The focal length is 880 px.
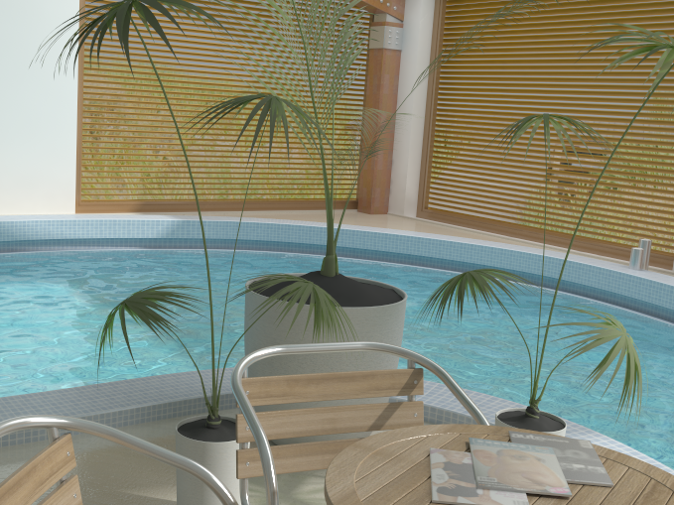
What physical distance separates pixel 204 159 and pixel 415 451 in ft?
52.4

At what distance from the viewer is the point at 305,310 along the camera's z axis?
10.8 ft

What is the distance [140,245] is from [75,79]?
196cm

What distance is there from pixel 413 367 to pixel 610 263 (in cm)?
659

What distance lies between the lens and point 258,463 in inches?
88.9

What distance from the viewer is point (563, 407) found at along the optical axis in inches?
205

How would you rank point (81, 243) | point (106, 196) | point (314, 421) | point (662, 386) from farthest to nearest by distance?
point (106, 196) → point (81, 243) → point (662, 386) → point (314, 421)

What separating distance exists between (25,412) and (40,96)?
6.58 metres

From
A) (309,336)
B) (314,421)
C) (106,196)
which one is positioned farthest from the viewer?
(106,196)

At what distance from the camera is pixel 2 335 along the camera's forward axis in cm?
577

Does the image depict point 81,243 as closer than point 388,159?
Yes

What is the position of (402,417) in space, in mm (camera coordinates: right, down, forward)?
(180, 454, 2433)

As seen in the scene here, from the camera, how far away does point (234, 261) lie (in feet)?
30.0

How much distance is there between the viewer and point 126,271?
8215 millimetres

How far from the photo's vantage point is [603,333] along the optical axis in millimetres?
2806

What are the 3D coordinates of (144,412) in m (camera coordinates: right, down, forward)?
(-0.82, 0.68, 3.70)

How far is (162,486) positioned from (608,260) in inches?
278

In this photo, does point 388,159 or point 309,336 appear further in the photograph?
point 388,159

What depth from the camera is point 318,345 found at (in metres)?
2.40

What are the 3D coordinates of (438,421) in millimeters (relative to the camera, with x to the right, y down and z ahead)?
(454, 759, 3981)

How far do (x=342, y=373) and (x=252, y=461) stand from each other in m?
0.34

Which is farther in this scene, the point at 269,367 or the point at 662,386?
the point at 662,386

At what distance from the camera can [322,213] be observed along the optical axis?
11.6m
